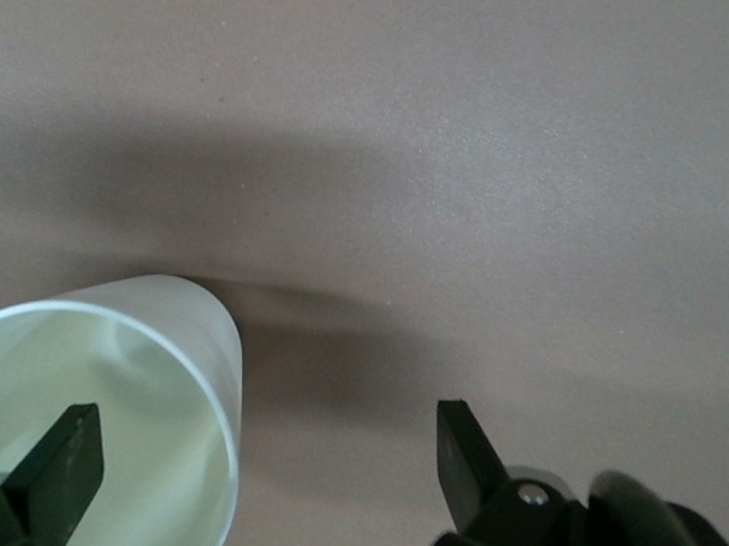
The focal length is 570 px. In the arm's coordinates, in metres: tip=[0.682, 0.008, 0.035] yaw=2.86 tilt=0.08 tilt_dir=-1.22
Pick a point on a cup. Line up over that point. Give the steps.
Cup: at (45, 368)
Where the gripper would land: (268, 409)
Error right in the image ≈ -0.076 m
Error up in the image ≈ 0.005 m
Image right, in the arm's axes = (cos(yaw), sin(yaw)) = (cos(2.86), sin(2.86)) = (-0.961, 0.278)
Image up, in the arm's axes = (-sin(yaw), cos(yaw)) = (-0.278, -0.961)
Move = error right × image right + error up × image up = -0.076 × (-0.961, 0.278) + 0.005 × (-0.278, -0.961) = (0.072, -0.026) m
Goal = tip + move = (0.682, 0.008) + (0.072, -0.026) = (0.754, -0.018) m
Distance to move = √(0.072² + (-0.026)²) = 0.077 m
Lined up before the move (within 0.02 m)? 0.077 ≥ 0.02, so no
